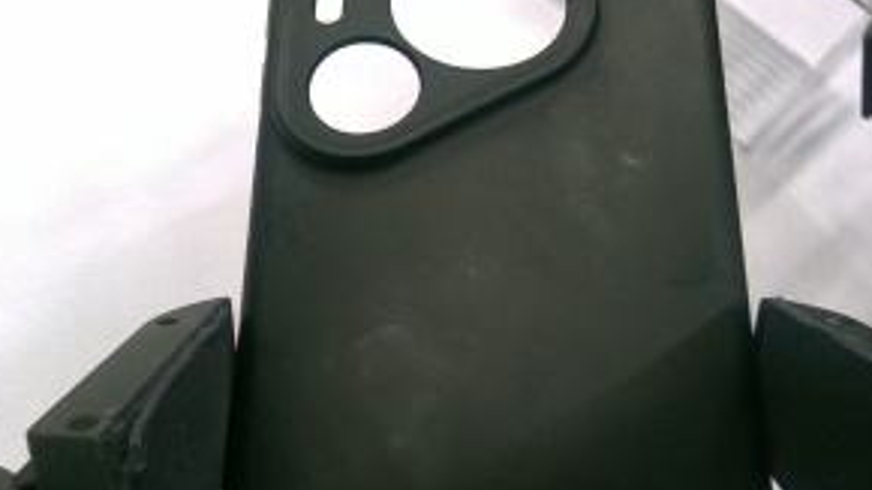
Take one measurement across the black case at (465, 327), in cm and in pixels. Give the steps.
True span ≈ 7.2 cm
Edge pixels: (242, 327), (747, 327)
Span in pixels = 747 − 242 = 505 px
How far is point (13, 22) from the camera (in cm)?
21.5
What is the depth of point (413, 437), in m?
0.088
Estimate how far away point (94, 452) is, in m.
0.062
